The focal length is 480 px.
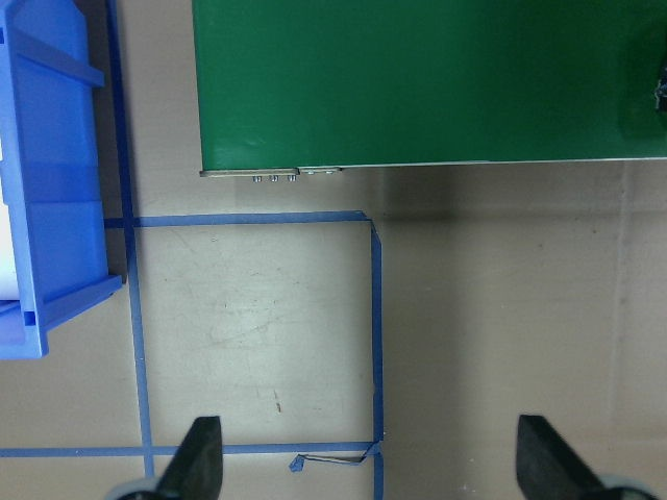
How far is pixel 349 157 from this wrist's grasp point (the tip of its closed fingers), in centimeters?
26.3

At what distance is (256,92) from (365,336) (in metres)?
0.252

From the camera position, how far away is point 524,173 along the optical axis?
46.0 cm

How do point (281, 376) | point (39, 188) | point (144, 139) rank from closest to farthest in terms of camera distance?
point (39, 188), point (144, 139), point (281, 376)

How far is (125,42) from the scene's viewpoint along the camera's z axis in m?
0.442

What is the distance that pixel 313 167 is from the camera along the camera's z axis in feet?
1.275

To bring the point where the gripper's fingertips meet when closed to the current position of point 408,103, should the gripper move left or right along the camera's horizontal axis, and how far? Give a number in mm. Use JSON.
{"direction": "right", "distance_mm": 44}

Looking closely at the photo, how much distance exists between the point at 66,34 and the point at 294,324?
322 mm

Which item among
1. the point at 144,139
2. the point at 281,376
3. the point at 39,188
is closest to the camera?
the point at 39,188

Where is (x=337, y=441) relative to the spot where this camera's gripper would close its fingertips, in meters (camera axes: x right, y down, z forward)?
(-0.011, 0.139, 0.340)

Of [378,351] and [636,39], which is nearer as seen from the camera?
[636,39]

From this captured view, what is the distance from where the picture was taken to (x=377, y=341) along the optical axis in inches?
19.08

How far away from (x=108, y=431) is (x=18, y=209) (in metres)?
0.272

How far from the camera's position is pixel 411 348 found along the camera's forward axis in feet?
1.594

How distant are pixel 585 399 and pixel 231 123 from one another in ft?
1.432

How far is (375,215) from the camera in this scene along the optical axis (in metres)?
0.466

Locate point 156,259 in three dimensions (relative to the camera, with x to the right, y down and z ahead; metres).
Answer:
(-0.175, 0.008, 0.472)

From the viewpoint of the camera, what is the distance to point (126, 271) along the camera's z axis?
0.473 metres

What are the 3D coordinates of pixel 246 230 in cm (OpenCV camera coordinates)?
(-8.7, -2.1, 46.8)

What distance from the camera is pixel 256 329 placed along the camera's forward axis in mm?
483

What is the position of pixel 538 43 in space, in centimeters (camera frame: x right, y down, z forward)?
(15.8, -16.3, 37.7)

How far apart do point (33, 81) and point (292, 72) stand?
0.625 feet

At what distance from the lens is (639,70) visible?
380 mm

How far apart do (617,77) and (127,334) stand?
1.624 feet

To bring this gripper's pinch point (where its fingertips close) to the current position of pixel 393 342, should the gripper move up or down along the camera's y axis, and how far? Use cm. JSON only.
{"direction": "down", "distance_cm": 3.3}

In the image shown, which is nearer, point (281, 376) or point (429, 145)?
point (429, 145)
